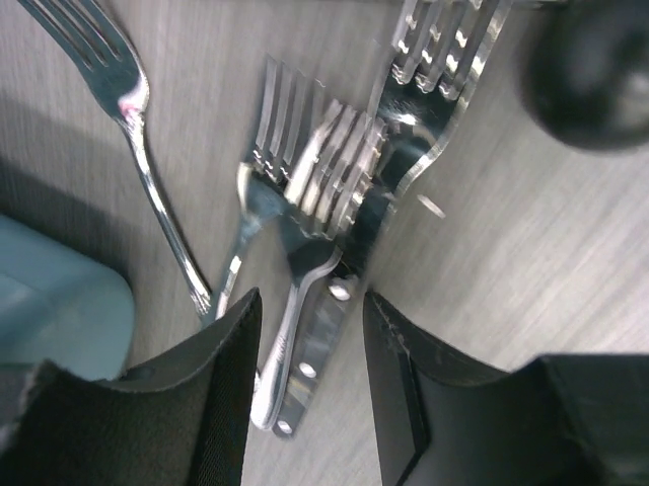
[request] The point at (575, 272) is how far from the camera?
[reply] 12.2 centimetres.
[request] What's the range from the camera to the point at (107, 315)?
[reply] 16.7 centimetres.
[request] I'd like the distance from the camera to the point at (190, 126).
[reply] 14.2 centimetres.
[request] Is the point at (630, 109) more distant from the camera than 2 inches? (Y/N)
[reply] Y.
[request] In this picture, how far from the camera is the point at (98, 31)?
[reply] 13.5 centimetres.
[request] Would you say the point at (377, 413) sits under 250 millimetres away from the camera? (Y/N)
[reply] Y.
